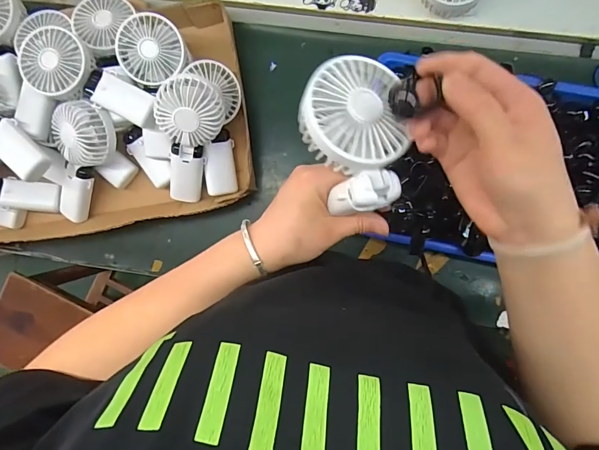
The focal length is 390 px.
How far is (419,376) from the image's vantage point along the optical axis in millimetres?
212

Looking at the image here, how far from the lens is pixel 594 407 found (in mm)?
272

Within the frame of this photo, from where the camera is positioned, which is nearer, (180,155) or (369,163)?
(369,163)

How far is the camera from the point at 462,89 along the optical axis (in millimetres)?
245

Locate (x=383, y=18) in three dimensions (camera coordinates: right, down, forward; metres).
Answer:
(0.120, -0.294, 0.557)

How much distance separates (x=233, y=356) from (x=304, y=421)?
0.161ft

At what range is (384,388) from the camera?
205 mm

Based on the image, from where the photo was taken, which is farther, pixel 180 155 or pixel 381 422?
pixel 180 155

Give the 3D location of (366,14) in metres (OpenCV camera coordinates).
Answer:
(0.096, -0.300, 0.557)

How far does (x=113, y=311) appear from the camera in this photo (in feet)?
1.109

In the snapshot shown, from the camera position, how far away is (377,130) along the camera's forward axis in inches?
11.54

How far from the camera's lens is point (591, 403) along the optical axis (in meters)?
0.273

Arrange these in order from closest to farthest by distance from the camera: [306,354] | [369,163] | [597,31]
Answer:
[306,354] → [369,163] → [597,31]

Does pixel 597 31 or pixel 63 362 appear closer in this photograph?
pixel 63 362

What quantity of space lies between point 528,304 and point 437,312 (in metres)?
0.065

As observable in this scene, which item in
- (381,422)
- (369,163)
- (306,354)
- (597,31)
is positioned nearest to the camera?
(381,422)

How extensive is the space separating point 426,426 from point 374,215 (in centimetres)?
18.9

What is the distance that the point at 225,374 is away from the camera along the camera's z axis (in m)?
0.200

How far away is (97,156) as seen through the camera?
535 mm

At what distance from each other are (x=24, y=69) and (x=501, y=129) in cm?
57.2

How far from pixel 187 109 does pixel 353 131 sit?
0.272 meters

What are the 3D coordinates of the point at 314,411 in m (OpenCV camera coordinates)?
(0.008, 0.093, 0.194)

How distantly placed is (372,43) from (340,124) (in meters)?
0.353
